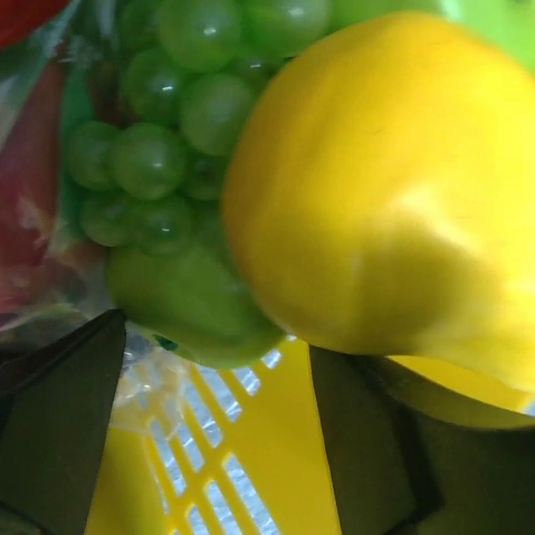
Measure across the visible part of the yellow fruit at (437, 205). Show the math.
Real size ≈ 6.2 cm
Endpoints: (387, 356), (490, 46)
Apparent size = √((490 - 387)² + (356 - 46)²) = 327 px
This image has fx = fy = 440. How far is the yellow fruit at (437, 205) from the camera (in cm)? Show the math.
Distance from the camera = focal length · real size / apparent size = 440 · 6.2 / 327 = 8.3 cm
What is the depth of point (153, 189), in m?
0.110
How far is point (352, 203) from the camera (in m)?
0.078
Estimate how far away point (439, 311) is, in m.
0.082
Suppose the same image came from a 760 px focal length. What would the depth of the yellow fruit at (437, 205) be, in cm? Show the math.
Distance from the camera = focal length · real size / apparent size = 760 · 6.2 / 327 = 14.4 cm
